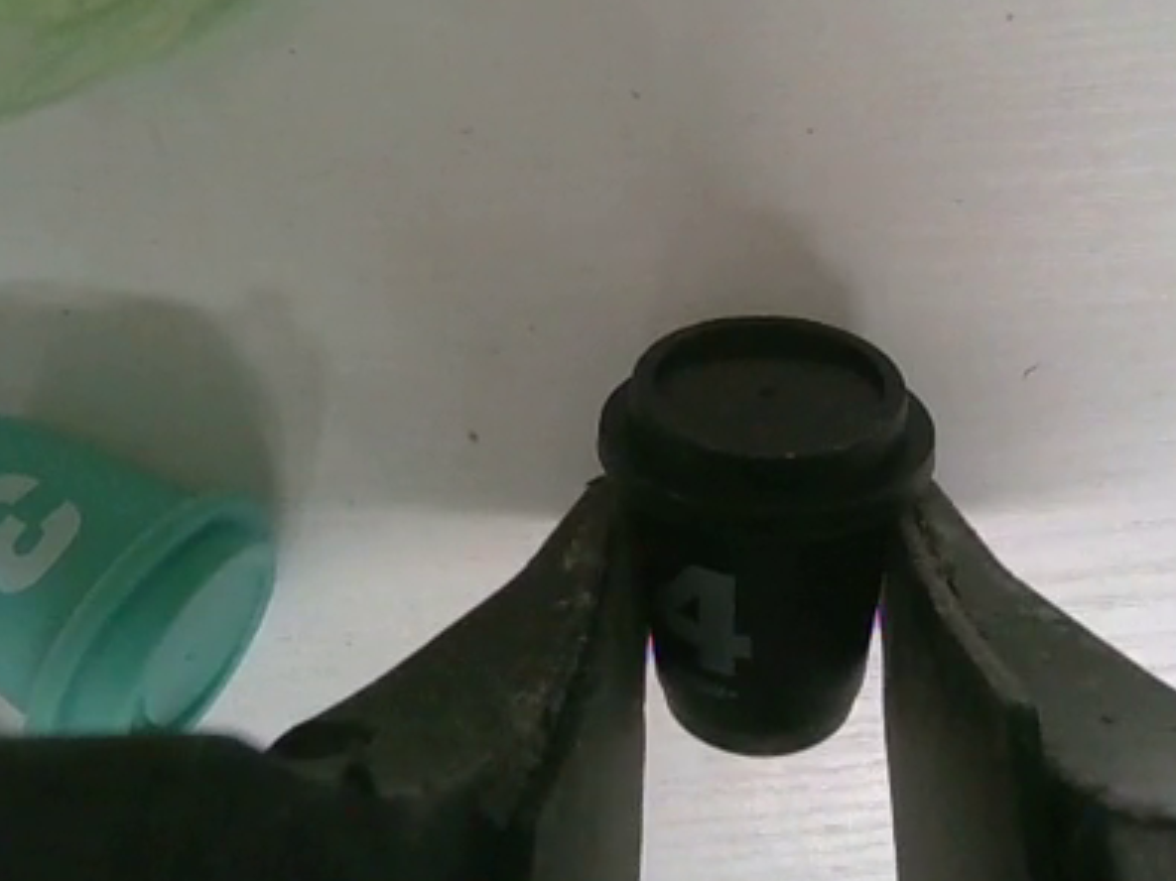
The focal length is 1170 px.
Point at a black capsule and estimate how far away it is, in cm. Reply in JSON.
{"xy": [766, 441], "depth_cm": 12.0}
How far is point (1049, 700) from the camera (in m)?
0.079
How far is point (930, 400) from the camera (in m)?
0.140
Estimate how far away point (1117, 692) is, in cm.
8.0
